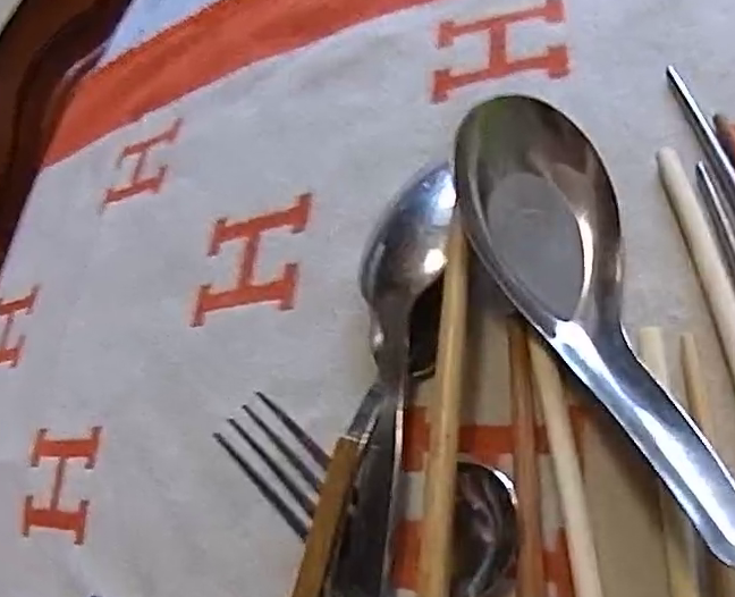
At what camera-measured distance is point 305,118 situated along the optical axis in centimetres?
25.5

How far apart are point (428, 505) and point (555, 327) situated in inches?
1.99

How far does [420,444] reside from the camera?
0.17m

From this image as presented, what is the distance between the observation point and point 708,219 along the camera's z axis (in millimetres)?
153

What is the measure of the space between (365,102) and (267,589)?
16.4 centimetres

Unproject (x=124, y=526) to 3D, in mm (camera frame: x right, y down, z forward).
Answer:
(-82, 71, 212)

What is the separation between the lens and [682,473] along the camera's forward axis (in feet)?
0.37

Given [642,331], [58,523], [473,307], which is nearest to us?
[642,331]

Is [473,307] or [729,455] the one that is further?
[473,307]

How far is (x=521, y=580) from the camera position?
13.2 cm

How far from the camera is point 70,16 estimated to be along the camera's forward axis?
0.51 m

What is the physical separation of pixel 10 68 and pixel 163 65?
0.657ft

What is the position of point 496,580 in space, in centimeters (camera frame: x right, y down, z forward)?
(2.7, 5.8, 13.5)

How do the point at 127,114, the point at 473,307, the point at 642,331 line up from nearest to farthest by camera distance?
1. the point at 642,331
2. the point at 473,307
3. the point at 127,114

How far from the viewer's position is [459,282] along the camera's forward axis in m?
0.16

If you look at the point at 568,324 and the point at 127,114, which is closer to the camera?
the point at 568,324

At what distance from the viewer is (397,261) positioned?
0.580 feet

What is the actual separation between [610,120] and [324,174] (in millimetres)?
95

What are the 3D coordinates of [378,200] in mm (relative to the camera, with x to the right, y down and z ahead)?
(3, -30, 213)

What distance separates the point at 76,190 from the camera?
34.4 cm

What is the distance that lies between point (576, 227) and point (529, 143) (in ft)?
0.08

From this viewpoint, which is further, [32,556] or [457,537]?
[32,556]

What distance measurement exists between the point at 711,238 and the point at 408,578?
0.351 feet
